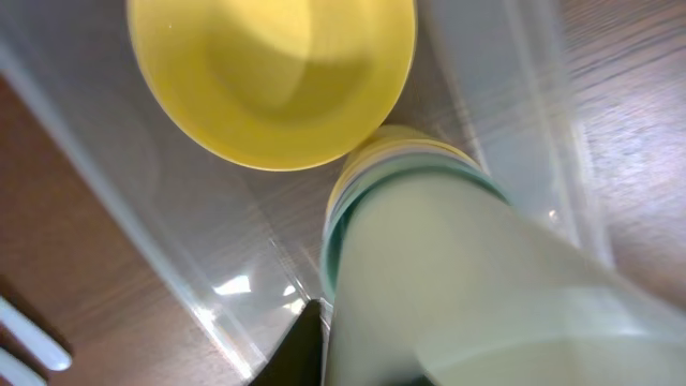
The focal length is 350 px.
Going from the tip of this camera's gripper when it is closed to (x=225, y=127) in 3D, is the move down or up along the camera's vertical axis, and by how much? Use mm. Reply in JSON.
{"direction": "up", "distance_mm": 68}

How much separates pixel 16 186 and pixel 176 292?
13.3 centimetres

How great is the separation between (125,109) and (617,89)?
12.77 inches

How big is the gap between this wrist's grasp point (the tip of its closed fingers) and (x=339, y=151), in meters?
0.09

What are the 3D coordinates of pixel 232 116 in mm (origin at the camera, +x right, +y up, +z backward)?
(-60, 42, -187)

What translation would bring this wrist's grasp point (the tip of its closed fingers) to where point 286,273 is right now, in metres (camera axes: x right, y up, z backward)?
(-0.044, -0.029, -0.178)

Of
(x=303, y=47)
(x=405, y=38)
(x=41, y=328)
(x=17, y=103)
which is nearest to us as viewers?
(x=405, y=38)

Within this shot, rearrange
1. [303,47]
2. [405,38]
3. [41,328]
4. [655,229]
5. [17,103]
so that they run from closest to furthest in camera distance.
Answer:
[405,38]
[303,47]
[17,103]
[655,229]
[41,328]

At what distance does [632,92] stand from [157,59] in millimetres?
285

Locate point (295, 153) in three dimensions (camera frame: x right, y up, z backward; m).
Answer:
(-0.025, 0.020, -0.177)

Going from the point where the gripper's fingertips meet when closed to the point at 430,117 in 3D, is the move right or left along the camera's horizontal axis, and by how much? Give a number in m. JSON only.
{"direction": "right", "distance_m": 0.058}

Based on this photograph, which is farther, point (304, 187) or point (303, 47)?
point (304, 187)

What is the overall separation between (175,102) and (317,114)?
73 millimetres

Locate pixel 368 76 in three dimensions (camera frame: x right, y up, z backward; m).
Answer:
(0.013, 0.062, -0.183)

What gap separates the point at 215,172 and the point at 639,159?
0.981 feet

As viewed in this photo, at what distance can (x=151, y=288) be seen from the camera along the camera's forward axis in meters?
0.28

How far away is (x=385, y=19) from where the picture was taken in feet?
0.54

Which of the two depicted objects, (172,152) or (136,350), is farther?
(136,350)

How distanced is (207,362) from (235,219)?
0.14m

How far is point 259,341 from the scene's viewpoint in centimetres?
29.6

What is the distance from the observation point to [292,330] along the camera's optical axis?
7.4 cm

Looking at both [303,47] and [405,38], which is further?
[303,47]

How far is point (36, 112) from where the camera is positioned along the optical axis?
0.744ft

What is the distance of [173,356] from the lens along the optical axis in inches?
11.84

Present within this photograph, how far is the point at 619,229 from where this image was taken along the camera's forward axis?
0.26 m

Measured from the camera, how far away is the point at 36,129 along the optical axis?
0.23 meters

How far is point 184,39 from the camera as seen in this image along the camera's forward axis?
0.556 ft
